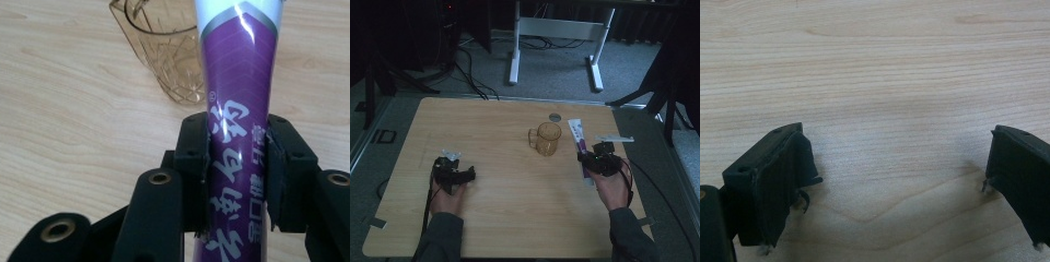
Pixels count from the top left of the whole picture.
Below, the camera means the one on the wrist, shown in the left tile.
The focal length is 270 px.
Operator: Taking depth into account, what's the distance between the purple-and-white toothpaste tube @ column 236, row 87 and the spot at column 309, row 79? Report lengths in centimeters. A rough figure will do.
Robot: 22 centimetres
Operator: depth of the spot at column 309, row 38
Report lengths in centimeters. A rough figure will do.
Robot: 28 centimetres
Operator: Kindly provide the distance between the spot at column 101, row 84 and the spot at column 63, row 108. Report lengths in centimeters. A rough figure will do.
Robot: 5 centimetres
Operator: Tell me which of the spot at column 309, row 79 and the spot at column 231, row 109 sits nearer to the lens.
Robot: The spot at column 231, row 109
Operator: distance camera the purple-and-white toothpaste tube @ column 236, row 87
Report lengths in centimeters. A rough figure will do.
Robot: 8 centimetres
Operator: please estimate depth for the spot at column 63, row 108
Report lengths in centimeters. A rough figure will do.
Robot: 31 centimetres
